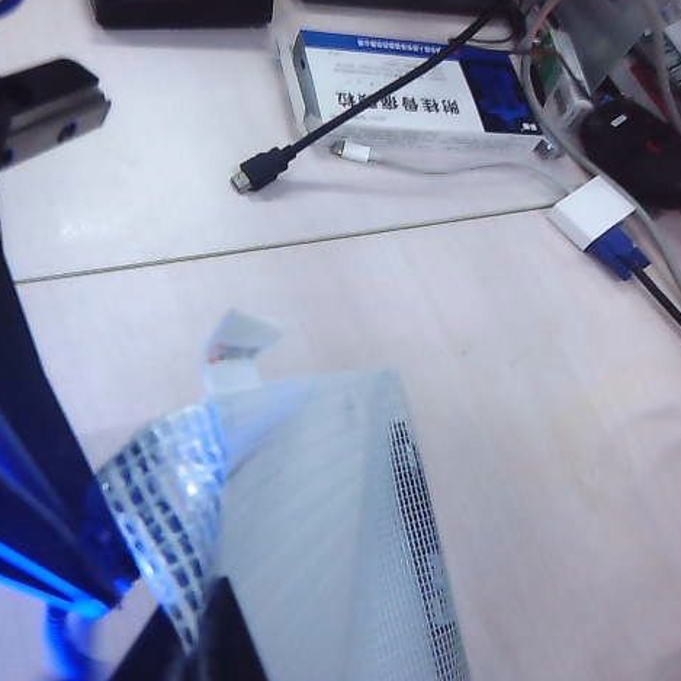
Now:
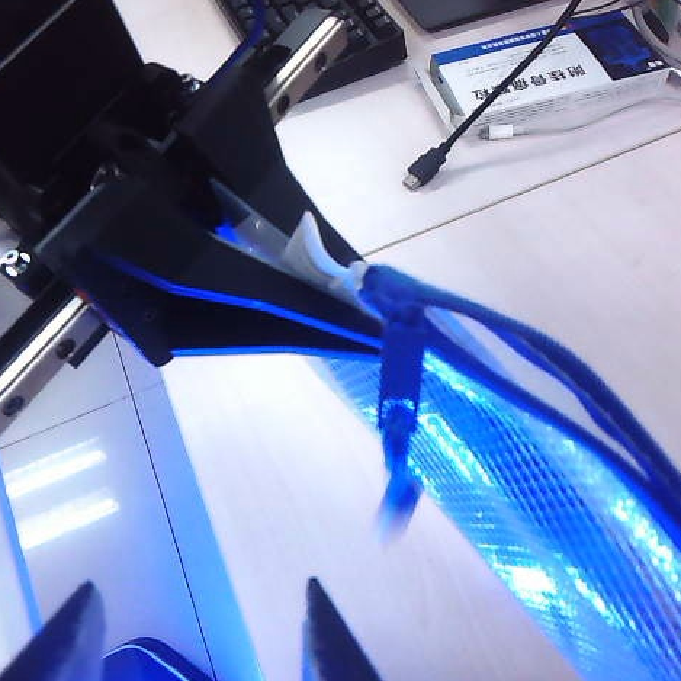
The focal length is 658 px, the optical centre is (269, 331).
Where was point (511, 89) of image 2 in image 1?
[380, 105]
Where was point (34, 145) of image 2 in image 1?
out of view
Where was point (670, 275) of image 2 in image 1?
[493, 376]
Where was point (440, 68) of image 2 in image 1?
[306, 51]
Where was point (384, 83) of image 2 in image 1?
[237, 44]
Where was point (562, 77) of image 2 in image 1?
[435, 109]
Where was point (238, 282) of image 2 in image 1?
moved
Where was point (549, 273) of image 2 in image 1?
[371, 343]
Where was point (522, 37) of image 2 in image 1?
[403, 46]
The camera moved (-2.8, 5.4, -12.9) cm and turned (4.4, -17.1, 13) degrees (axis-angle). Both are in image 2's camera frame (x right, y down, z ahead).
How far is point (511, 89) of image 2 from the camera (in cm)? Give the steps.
Same point in image 1: (380, 105)
Lens distortion: small
Without the rotation = (380, 105) rotated by (-4.4, 17.1, -13) degrees = (538, 100)
Shift in x = 538 - 511 = 27 px
Pixels from centre = 538 - 269 = 269 px
Depth = (focal length * move right - pixels from centre * move ahead) / shift = (658 * (-2.8) - 269 * (-12.9)) / 27 = (-1842.4 - (-3470.1)) / 27 = 1627.7 / 27 = 60.3 cm
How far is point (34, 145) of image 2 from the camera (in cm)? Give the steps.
Same point in image 1: out of view, so can't triangulate
Depth ≈ 17.1 cm
